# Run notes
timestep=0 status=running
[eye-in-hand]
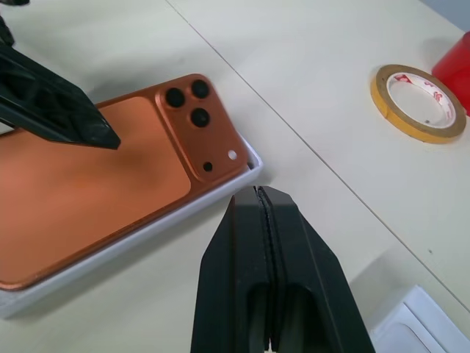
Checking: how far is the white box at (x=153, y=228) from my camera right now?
0.177 meters
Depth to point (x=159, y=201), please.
0.175 meters
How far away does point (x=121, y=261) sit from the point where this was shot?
0.189 meters
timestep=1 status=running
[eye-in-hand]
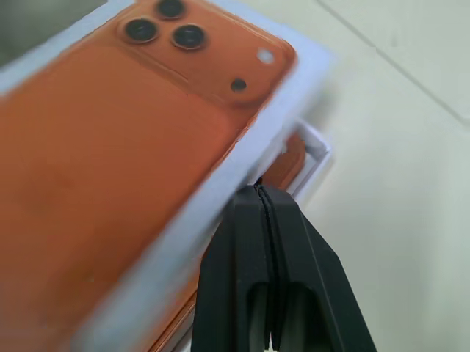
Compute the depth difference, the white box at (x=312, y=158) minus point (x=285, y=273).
0.091 meters
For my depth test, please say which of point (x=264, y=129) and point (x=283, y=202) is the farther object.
point (x=264, y=129)
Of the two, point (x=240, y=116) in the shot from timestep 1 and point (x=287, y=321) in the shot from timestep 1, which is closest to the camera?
point (x=287, y=321) in the shot from timestep 1
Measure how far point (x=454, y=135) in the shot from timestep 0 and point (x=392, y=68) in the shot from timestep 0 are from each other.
0.111 meters
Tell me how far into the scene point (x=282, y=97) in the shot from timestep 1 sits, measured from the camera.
0.107 meters
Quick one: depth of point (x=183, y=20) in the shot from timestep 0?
0.343 meters
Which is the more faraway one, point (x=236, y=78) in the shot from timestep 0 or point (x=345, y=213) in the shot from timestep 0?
point (x=236, y=78) in the shot from timestep 0
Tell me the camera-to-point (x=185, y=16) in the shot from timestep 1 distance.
0.122 meters
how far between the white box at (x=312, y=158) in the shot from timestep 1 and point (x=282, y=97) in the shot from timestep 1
0.055 meters
